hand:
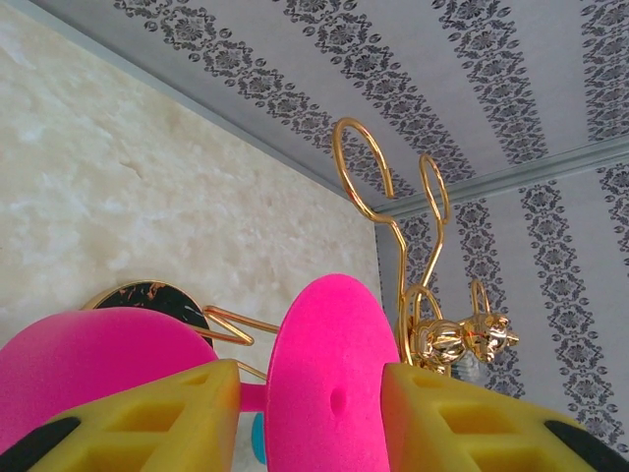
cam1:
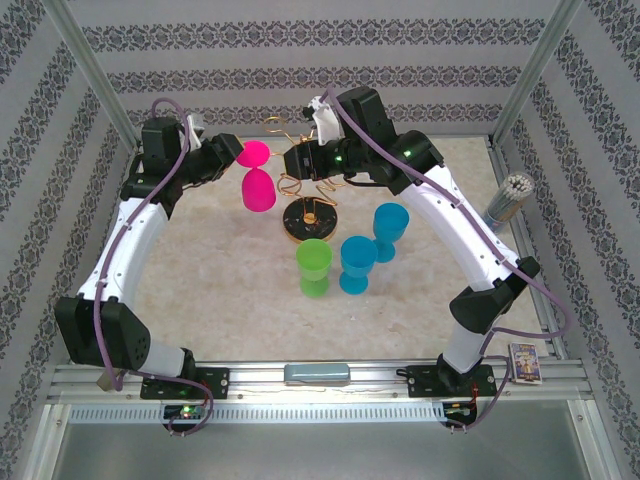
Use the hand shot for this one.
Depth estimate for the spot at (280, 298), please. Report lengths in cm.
57.7

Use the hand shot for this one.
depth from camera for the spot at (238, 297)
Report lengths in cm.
50.6

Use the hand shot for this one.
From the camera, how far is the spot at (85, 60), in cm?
40.2

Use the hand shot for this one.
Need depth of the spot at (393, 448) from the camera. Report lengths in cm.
8.2

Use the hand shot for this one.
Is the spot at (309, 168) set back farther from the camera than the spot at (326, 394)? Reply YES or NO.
YES.

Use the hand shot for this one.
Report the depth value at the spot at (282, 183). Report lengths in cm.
64.5

